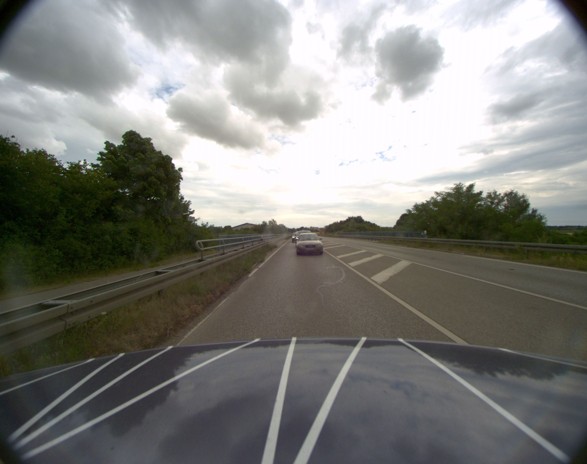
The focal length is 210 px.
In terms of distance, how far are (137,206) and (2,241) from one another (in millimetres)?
5190

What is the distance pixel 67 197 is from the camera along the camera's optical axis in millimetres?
8156

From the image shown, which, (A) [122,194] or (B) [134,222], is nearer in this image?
(B) [134,222]

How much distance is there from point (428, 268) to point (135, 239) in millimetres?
13356

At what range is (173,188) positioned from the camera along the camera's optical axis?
479 inches

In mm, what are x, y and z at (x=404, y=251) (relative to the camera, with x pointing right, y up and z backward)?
(8029, -1233, -15110)

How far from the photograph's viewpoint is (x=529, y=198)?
15325 millimetres

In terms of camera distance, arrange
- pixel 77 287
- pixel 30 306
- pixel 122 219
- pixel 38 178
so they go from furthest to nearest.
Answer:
1. pixel 122 219
2. pixel 38 178
3. pixel 77 287
4. pixel 30 306

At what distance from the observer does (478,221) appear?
13.9 m

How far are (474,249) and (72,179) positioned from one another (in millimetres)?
20488

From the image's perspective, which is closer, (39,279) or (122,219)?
(39,279)

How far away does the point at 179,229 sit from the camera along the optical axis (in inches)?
564

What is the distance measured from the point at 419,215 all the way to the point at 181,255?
67.5ft

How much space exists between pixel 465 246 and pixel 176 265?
631 inches

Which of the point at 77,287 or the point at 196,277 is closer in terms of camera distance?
the point at 196,277

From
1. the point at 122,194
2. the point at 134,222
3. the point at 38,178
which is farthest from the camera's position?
the point at 122,194

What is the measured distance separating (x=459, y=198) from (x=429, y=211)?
219 cm

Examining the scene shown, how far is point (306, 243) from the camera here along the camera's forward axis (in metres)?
13.6

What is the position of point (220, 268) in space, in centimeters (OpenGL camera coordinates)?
(-254, -115, -703)

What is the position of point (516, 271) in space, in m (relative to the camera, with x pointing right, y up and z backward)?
(8.05, -1.33, -7.47)

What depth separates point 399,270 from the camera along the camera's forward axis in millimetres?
8128

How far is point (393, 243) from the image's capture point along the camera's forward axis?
2043cm

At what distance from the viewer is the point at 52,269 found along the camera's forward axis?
7.26 metres
